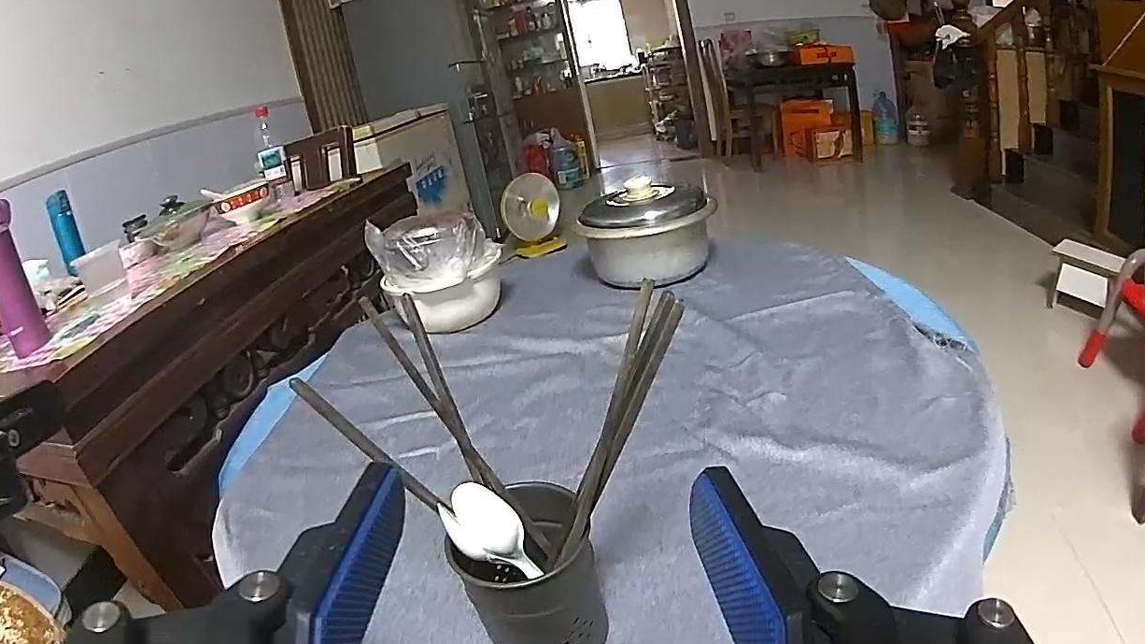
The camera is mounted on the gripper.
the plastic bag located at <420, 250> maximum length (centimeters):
17.0
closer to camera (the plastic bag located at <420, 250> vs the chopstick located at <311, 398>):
chopstick
